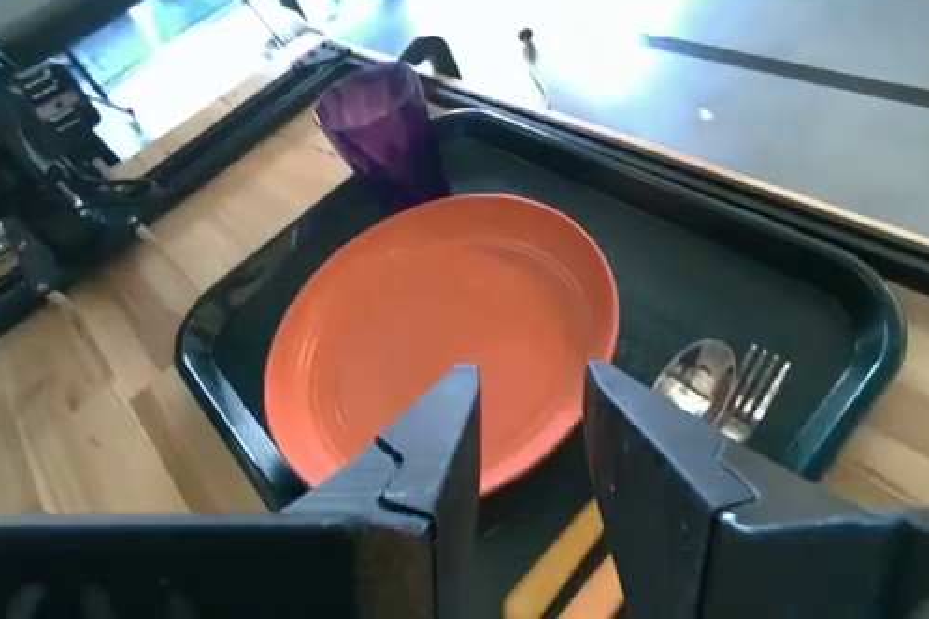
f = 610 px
Relative to where the hand is now, is the spoon at (696, 382) left or right?

right

Looking at the image, how far left or right of the fingertips is the orange-red plate at (471, 283)? (in centimetres) No need to be exact.

left 2

Fingertips: closer than 47 centimetres to the fork at (761, 365)?

yep

tcp to the spoon at (696, 382) along the approach axis, how far
(in centimetres) No need to be exact. Digits only.

21

